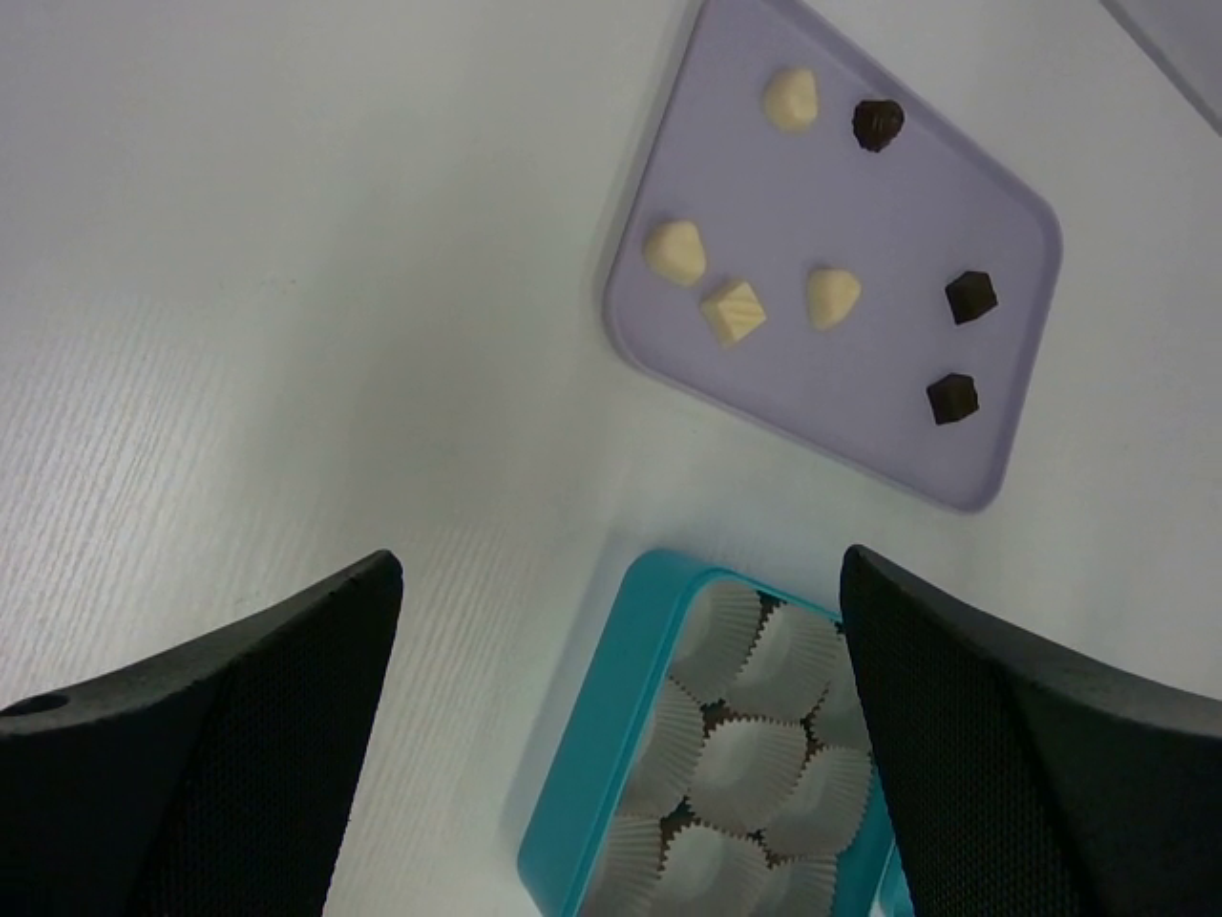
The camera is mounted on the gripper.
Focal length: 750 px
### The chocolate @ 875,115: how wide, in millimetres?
27

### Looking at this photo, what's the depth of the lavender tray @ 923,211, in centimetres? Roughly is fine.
46

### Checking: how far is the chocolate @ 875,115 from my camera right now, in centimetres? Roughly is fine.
42

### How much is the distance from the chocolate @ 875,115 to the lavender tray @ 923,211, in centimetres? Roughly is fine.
7

